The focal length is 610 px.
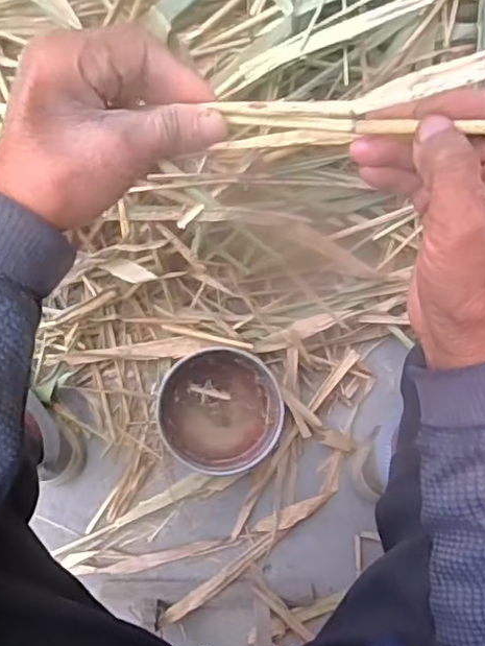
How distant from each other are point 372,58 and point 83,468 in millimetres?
622

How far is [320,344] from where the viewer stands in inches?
32.97

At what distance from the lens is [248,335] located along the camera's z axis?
825 mm

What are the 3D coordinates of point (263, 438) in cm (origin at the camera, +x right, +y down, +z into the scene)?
(2.6, 16.1, 80.5)

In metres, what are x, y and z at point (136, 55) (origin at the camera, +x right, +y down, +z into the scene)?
(-0.052, -0.123, 0.310)

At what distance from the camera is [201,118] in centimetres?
32.7

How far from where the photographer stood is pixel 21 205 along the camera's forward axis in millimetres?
296

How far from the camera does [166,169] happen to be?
0.695m

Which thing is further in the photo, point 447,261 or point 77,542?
point 77,542

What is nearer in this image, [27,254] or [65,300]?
[27,254]

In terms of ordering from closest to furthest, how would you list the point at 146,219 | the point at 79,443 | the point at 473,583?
the point at 473,583 < the point at 146,219 < the point at 79,443

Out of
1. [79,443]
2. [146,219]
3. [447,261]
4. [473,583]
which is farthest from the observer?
[79,443]

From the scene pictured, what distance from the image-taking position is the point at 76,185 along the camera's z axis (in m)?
0.302

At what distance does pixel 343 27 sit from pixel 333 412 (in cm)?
45.4

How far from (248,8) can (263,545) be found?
64.4 centimetres

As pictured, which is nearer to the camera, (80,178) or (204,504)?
(80,178)

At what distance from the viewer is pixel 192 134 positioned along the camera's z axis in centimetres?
32.8

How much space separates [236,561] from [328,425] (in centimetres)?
23.1

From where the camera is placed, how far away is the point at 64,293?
0.822 meters

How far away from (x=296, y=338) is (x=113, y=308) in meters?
0.254

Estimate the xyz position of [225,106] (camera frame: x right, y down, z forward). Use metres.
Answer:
(-0.010, -0.105, 0.327)

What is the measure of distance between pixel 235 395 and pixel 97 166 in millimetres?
556

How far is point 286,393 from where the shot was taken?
0.825m
